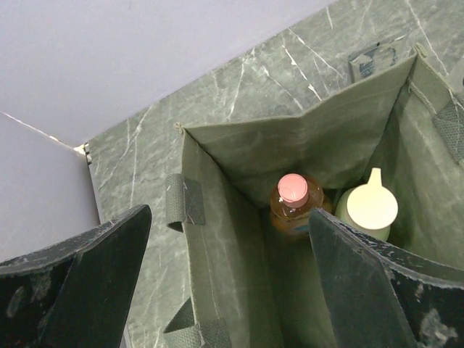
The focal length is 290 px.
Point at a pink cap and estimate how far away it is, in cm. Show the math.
Pixel: (292, 186)
Edges: (292, 174), (292, 207)
Size in pixels = 207 − 174 = 33 px
True size ≈ 3.7 cm
Depth = focal length × true size / size in pixels = 290 × 3.7 / 33 = 32.5 cm
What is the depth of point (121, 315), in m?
0.120
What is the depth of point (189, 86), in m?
0.646
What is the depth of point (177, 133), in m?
0.614
